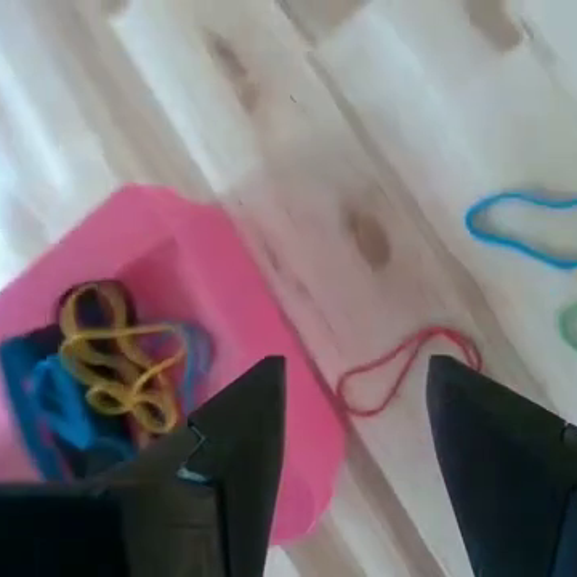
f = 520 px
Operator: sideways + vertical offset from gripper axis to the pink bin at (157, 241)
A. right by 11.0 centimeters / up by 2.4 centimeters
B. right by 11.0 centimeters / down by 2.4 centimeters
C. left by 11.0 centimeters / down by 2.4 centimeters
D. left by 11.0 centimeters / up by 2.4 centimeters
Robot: C
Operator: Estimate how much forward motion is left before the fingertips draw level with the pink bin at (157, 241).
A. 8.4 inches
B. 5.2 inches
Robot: A
